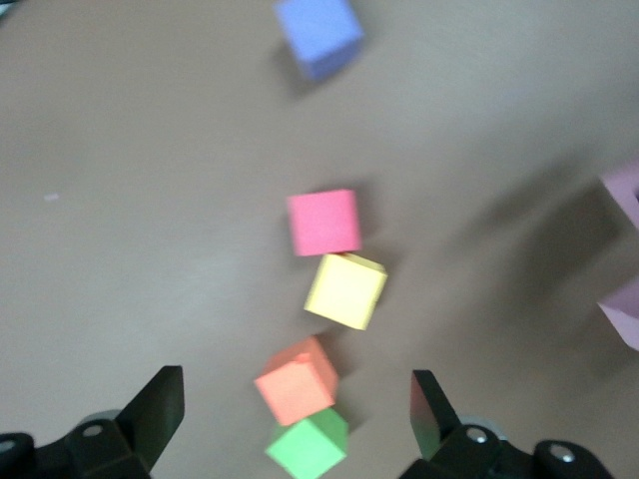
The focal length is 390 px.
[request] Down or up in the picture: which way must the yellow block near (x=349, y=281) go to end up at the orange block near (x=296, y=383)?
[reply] Down.
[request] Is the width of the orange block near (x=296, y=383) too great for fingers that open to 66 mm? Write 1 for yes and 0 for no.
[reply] 1
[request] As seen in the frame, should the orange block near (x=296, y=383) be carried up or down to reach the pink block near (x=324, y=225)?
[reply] Up.
